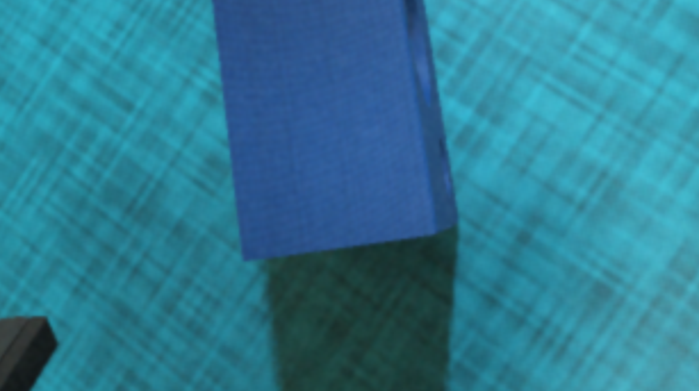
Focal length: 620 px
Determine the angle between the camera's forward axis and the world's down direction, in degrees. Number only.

14

